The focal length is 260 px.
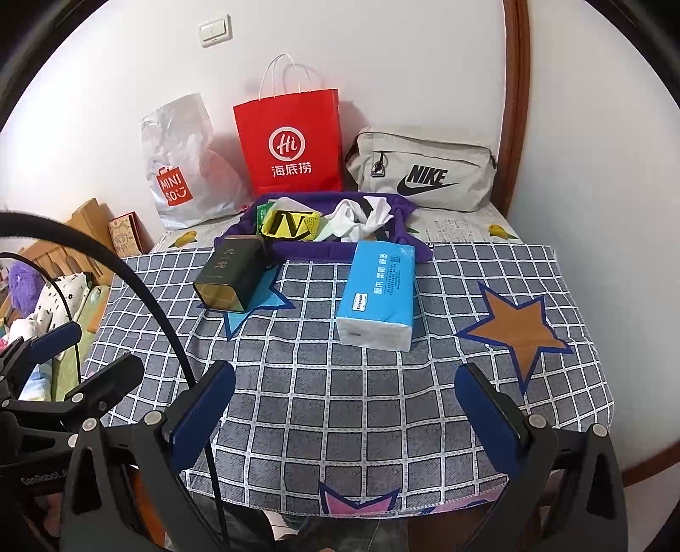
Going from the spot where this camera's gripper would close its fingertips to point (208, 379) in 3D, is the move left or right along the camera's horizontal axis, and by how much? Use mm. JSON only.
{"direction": "left", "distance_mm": 54}

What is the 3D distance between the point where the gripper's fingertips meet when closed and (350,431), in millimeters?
168

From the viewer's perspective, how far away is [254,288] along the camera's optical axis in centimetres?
40.1

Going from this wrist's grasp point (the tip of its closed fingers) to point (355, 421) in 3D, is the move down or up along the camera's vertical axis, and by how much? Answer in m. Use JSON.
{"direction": "down", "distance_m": 0.108}

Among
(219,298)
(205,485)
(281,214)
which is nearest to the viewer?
(205,485)

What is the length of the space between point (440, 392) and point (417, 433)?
5.1cm

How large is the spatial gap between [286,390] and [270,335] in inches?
3.20

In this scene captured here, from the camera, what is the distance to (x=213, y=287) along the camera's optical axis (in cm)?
34.3

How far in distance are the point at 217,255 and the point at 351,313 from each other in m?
0.243

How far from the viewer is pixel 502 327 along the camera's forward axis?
0.325 m

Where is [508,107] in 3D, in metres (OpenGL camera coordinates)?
(0.463, 0.519, -0.500)

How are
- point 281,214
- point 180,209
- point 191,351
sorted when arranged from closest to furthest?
point 191,351 → point 281,214 → point 180,209

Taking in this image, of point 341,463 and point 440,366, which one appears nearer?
point 341,463

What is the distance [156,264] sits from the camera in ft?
1.505

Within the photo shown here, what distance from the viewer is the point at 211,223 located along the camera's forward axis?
1.905ft

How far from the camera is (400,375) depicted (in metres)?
0.295

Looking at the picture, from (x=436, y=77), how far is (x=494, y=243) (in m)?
0.471

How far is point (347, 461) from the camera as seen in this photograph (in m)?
0.224

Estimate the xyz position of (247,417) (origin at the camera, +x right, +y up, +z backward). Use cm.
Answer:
(-11.3, -14.9, -26.3)

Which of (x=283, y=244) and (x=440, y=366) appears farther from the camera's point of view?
(x=283, y=244)

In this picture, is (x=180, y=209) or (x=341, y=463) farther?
(x=180, y=209)

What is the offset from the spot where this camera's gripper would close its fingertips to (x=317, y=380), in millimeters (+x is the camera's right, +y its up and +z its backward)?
(-34, -72, -168)

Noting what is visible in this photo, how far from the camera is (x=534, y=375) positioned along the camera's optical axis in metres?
0.266

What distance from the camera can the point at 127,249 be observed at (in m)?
0.741

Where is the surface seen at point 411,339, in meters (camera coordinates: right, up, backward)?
(0.076, -0.059, -0.295)

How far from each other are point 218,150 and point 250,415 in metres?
0.693

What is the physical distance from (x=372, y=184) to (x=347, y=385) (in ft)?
1.461
